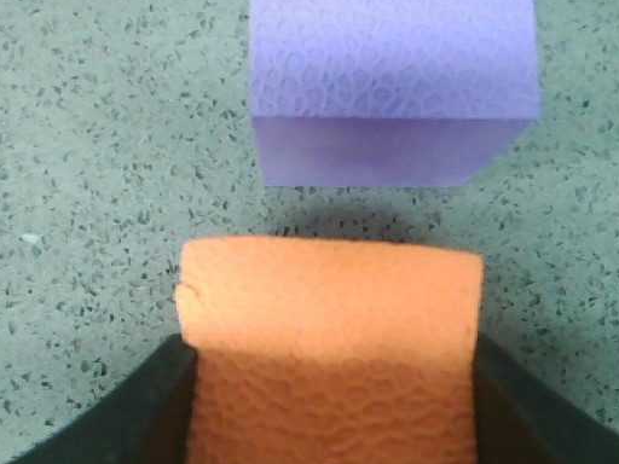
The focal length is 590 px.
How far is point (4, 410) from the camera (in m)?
0.166
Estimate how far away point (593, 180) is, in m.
0.185
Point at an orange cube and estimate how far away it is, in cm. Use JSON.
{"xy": [331, 372], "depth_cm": 10.1}
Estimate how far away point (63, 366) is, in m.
0.168
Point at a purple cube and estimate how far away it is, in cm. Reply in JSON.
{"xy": [393, 76], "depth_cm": 12.3}
